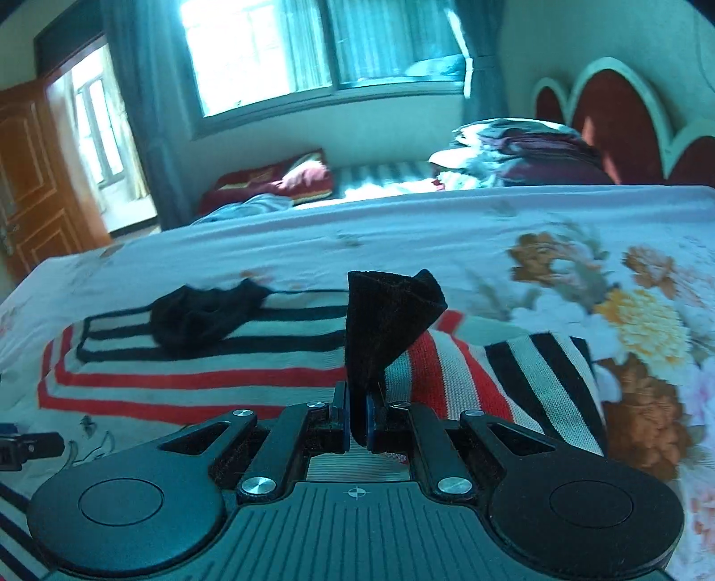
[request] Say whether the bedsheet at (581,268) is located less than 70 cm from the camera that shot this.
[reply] yes
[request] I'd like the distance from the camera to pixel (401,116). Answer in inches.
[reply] 62.4 in
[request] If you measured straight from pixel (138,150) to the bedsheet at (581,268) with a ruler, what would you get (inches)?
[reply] 84.0 in
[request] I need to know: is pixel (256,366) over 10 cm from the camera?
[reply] yes
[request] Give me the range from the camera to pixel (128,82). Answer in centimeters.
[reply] 118.5 cm
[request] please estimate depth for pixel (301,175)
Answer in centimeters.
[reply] 136.4 cm
